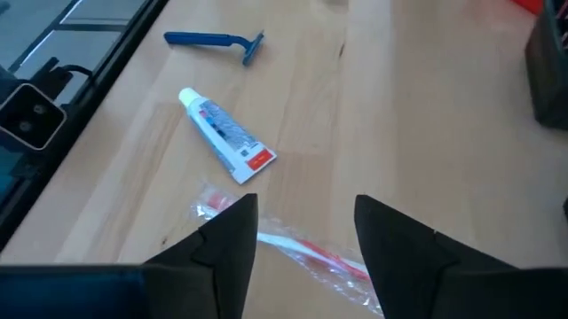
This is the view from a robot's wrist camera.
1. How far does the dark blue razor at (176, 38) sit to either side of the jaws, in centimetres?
12.8 centimetres left.
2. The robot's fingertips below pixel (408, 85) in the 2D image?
Yes.
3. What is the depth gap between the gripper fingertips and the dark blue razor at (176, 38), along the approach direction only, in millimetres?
243 millimetres.
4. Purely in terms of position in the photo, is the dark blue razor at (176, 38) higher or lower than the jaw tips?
Higher.
